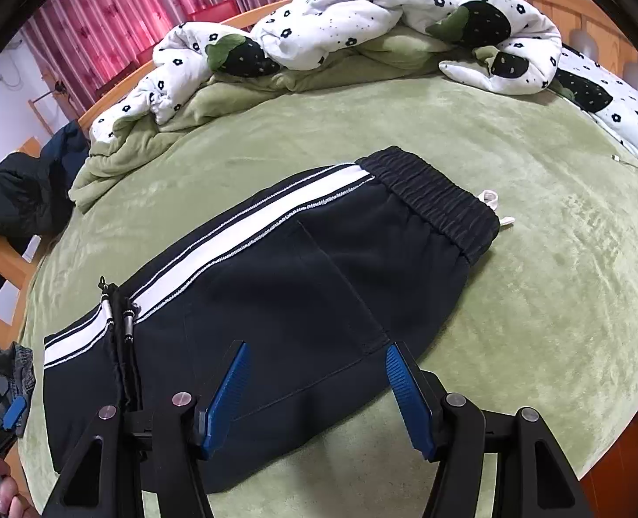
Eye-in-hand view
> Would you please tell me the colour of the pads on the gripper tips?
They are blue.
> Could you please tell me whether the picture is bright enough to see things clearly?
Yes, the scene is brightly lit and the main items are easy to see.
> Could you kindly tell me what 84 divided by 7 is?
84 divided by 7 is 12.
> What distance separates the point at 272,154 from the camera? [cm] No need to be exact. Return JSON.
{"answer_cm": 40}
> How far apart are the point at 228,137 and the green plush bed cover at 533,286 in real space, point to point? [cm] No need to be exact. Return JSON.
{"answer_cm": 56}
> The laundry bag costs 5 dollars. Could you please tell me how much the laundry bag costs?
5 dollars
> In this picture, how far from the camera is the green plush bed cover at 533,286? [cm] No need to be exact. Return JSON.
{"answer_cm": 18}
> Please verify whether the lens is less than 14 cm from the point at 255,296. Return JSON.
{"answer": false}
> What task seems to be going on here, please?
A pair of grippers seems to be about to handle or fold a garment laid out on a bed.
